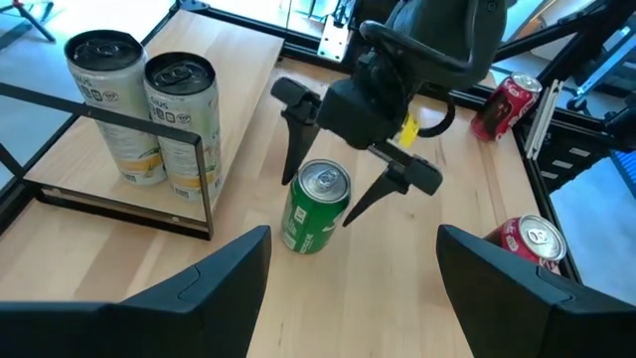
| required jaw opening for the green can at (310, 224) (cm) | 5.8 |
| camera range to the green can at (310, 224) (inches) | 13.3 |
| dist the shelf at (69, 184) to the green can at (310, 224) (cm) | 26.5 |
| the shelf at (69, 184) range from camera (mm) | 344 |
